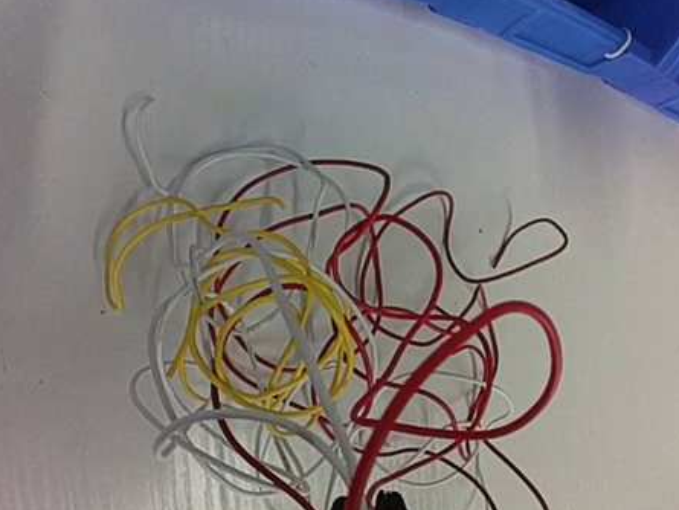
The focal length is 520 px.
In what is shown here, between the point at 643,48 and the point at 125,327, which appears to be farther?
the point at 643,48

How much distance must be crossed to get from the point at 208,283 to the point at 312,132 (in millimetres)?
77

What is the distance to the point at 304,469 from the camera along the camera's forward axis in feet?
0.636

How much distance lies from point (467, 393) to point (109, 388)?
15.6 cm

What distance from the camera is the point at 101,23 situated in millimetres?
179

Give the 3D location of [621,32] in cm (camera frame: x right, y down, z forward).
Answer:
(15.5, -12.3, 24.0)

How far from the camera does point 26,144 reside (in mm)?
163

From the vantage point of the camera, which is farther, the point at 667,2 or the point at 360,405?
the point at 667,2

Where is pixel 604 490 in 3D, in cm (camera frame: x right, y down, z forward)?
(16.3, 14.8, 27.2)

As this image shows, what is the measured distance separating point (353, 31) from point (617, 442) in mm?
283

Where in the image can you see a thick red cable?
(466, 351)

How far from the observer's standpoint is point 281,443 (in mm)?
191

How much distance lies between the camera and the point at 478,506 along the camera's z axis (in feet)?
0.748

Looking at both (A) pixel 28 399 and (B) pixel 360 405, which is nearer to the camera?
(A) pixel 28 399

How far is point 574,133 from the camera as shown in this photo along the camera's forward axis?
0.960 ft

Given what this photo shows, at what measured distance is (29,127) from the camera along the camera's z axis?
0.164 m

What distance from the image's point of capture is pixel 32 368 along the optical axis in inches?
6.14

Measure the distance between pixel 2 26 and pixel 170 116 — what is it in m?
0.081
